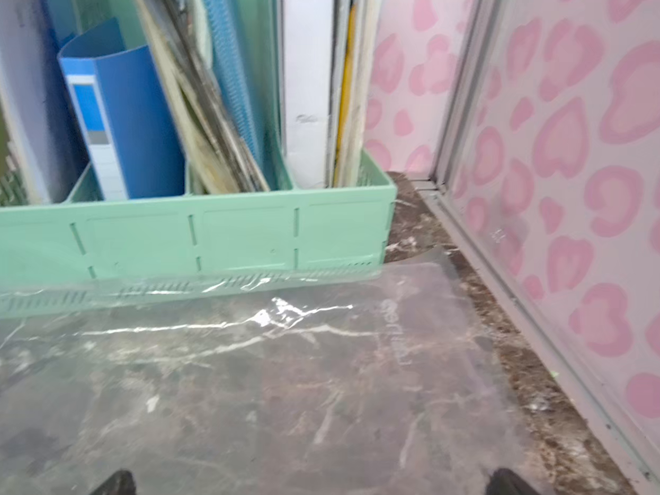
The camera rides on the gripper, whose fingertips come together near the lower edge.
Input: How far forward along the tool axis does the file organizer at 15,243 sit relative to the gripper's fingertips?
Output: 17.3 centimeters
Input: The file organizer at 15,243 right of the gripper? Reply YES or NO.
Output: NO
